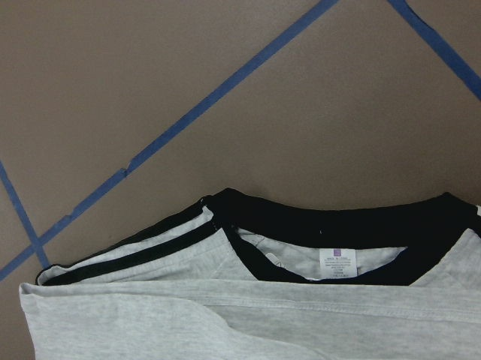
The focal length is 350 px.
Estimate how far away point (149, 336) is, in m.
0.30
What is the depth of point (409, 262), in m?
0.24
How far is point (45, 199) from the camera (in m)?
0.35
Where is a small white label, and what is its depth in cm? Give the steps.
Location: (338, 262)
Edge pixels: (320, 263), (355, 263)
Span in pixels = 355 - 320 = 35 px
Actual span: about 2.5 cm
Distance = focal length * actual span / span in pixels = 350 * 2.5 / 35 = 25.0 cm
